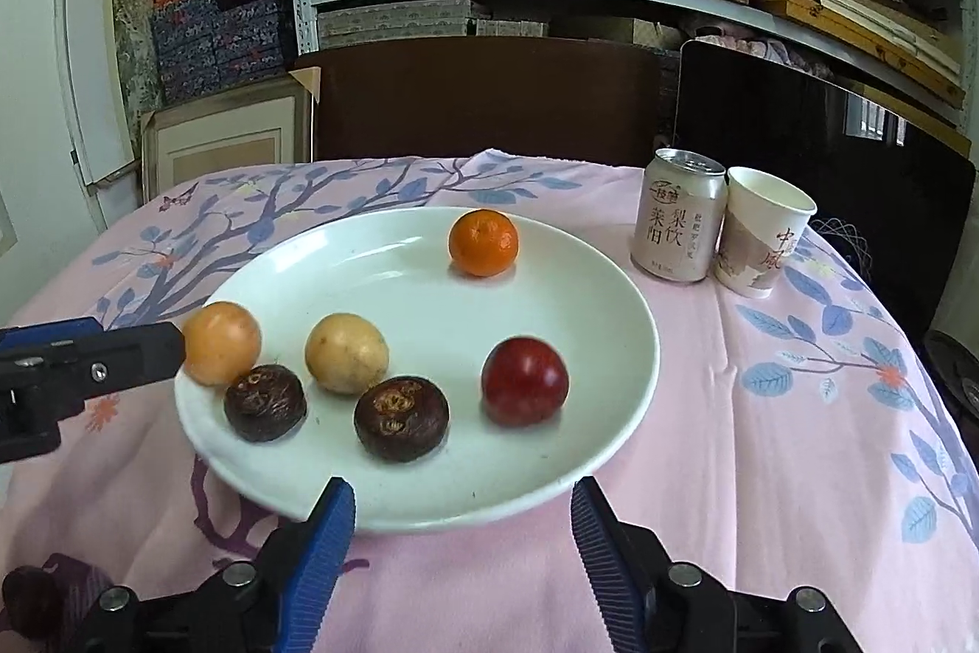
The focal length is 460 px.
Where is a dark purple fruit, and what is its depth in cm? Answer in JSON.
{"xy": [402, 419], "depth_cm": 18.5}
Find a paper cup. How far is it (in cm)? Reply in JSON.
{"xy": [767, 212], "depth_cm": 24.2}
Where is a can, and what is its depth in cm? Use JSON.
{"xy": [685, 189], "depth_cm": 26.3}
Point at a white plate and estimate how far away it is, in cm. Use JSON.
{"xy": [382, 265], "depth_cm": 31.2}
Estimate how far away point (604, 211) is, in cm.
39.5
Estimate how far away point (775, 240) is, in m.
0.25
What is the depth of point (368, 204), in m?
0.41
